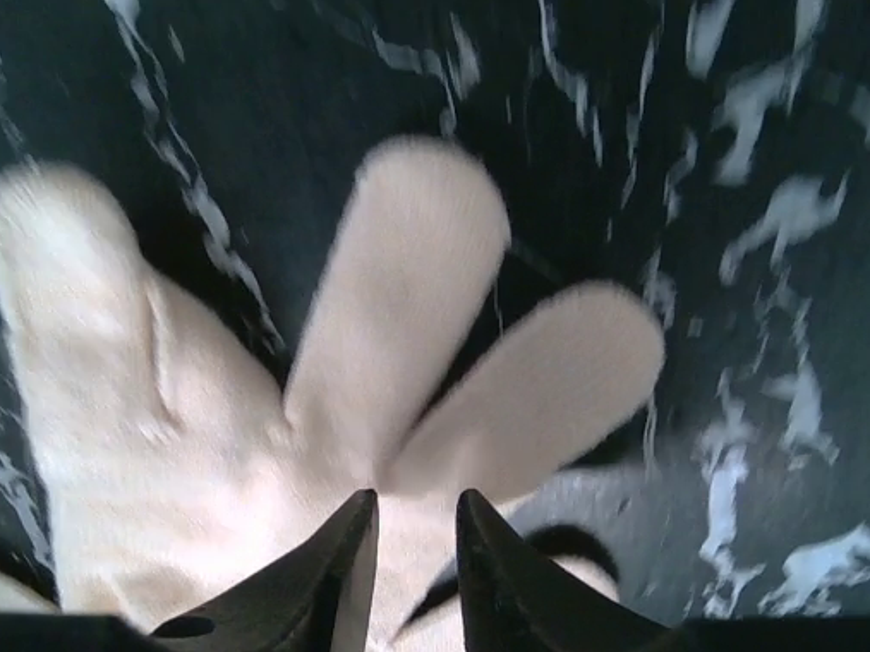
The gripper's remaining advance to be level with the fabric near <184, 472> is 1.0 centimeters.
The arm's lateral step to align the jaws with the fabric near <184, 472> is 5.5 centimeters to the left.
